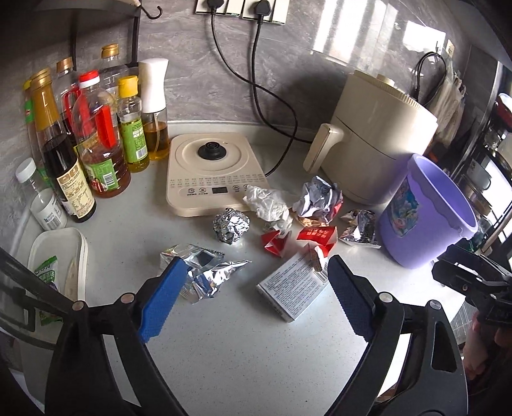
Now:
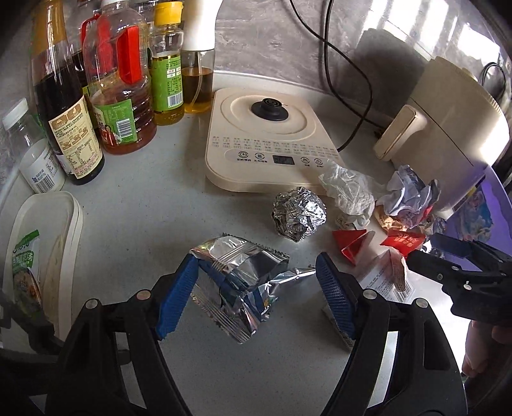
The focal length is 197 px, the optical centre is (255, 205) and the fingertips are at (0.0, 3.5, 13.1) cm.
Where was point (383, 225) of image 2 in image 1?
[304, 224]
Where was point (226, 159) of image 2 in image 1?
[180, 196]
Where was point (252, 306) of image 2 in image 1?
[202, 287]
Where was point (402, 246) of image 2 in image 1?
[318, 238]
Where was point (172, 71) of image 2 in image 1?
[136, 132]
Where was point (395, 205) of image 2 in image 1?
[304, 209]
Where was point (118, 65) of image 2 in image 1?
[99, 133]
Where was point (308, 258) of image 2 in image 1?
[243, 254]
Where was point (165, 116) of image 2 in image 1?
[136, 166]
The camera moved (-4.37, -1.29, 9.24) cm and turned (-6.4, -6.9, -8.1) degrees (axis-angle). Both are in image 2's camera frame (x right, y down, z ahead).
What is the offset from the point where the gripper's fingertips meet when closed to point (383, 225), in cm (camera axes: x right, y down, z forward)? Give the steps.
Same point in image 1: (304, 224)
Lens distortion: too large to triangulate
Depth by eye ≈ 19.8 cm
Right of the camera ≈ 15.3 cm
Down from the camera ≈ 2.3 cm
From the fingertips = (right, down, depth) - fingertips = (15.3, 2.3, 19.8) - (0.0, 3.5, 13.1) = (15.3, -1.2, 6.7) cm
Would closing now pinch that exact spot? no
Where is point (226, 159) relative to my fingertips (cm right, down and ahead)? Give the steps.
Same point in image 1: (180, 196)
Lens distortion: too large to triangulate
Depth by eye ≈ 19.6 cm
Right of the camera ≈ -3.0 cm
Down from the camera ≈ -4.7 cm
From the fingertips = (right, down, depth) - fingertips = (-3.0, -4.7, 19.6) - (0.0, 3.5, 13.1) = (-3.0, -8.2, 6.5) cm
Would closing now pinch that exact spot? no
